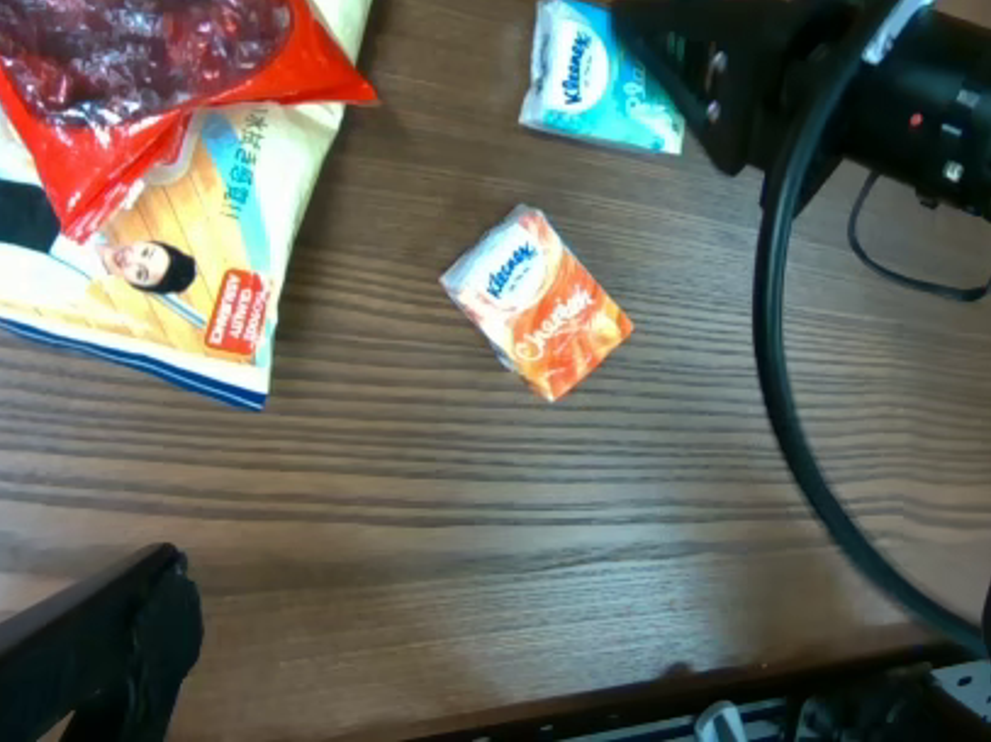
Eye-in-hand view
(1) To line up with the orange Kleenex pack, should the gripper head left or head right?
Solution: left
(2) Would the fingertips overshoot the orange Kleenex pack if the gripper advanced 0.5m? Yes or no?
Solution: yes
